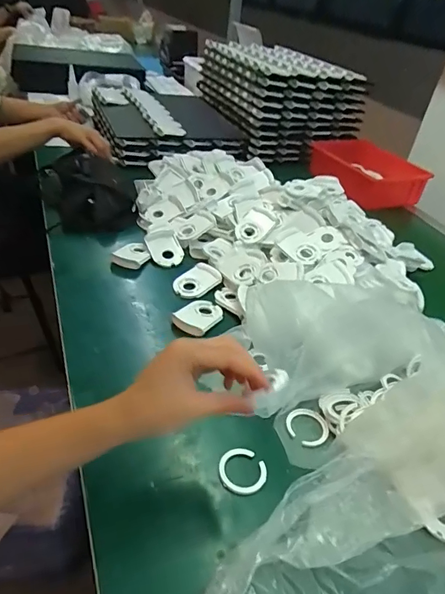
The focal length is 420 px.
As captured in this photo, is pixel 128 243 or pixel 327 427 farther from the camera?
pixel 128 243

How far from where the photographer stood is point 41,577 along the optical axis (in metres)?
0.95

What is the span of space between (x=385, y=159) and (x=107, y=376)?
3.615ft

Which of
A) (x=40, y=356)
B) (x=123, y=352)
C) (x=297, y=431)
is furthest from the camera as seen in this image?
(x=40, y=356)

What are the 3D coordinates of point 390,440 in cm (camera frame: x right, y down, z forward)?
(17.9, 15.4, 44.4)

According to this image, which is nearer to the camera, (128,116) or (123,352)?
(123,352)

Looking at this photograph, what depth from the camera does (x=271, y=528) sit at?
1.279ft

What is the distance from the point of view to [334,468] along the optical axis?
0.43 m

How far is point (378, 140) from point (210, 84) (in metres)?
0.62

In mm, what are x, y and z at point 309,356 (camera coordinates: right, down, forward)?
(113, 78, 541)

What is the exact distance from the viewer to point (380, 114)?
144.3cm

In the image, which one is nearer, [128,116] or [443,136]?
[128,116]

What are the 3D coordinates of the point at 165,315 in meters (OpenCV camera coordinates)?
(-0.089, 0.029, 0.651)

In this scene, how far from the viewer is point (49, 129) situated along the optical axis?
0.97 m

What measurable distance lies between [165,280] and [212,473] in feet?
1.23

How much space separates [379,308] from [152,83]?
1.81 meters

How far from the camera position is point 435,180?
1933mm

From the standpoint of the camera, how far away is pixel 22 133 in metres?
0.94

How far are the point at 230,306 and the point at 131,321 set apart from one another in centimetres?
16.0

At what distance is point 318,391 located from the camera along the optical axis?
0.54 metres

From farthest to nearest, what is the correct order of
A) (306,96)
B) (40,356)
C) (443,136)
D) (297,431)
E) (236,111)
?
(443,136)
(40,356)
(236,111)
(306,96)
(297,431)

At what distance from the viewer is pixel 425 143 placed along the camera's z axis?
1804 millimetres

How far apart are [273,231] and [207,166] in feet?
0.98
